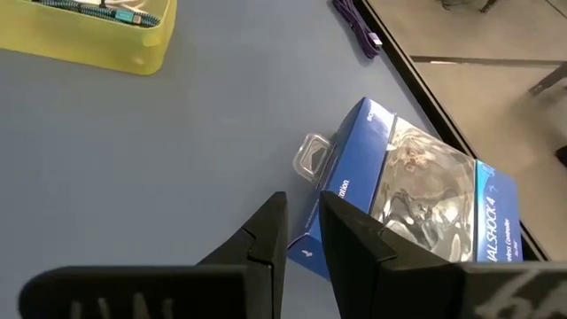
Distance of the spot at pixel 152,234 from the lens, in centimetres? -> Along the camera's viewing axis, the spot at pixel 152,234 is 23.4 cm out.
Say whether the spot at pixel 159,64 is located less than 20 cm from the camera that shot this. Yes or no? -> no
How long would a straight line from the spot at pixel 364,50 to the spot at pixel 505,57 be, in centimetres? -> The spot at pixel 505,57 lies at a distance from the spot at pixel 364,50 of about 277.2 cm.
